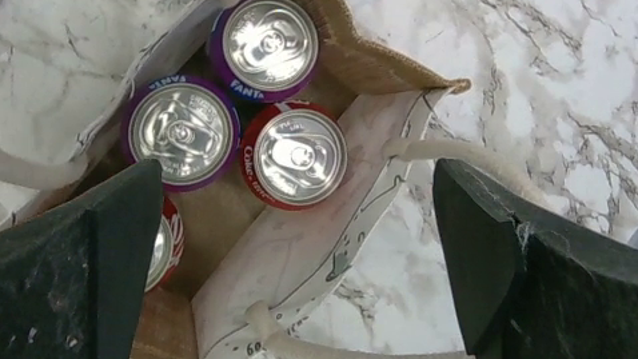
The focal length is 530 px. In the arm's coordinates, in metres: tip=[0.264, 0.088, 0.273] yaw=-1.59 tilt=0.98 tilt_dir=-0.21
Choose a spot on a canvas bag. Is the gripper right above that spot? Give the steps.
Canvas bag: at (361, 54)
Going straight down, the gripper lands at: (235, 155)
Offset right in the picture ≈ 0.066 m
Offset up in the picture ≈ 0.054 m
Picture right, in the arm's axes = (cos(yaw), sin(yaw)) = (cos(-1.59), sin(-1.59)) = (-0.019, -1.000)
Picture up, in the arm's axes = (-sin(yaw), cos(yaw)) = (1.000, -0.019)
Move = offset right × picture right + offset up × picture up = 0.066 × (-0.019, -1.000) + 0.054 × (1.000, -0.019) = (0.053, -0.067) m
New position = tip + move = (0.264, 0.088) + (0.053, -0.067) = (0.317, 0.021) m
Length of the move = √(0.053² + (-0.067)²) = 0.085 m
Lined up (within 0.02 m)? 0.085 ≥ 0.02, so no
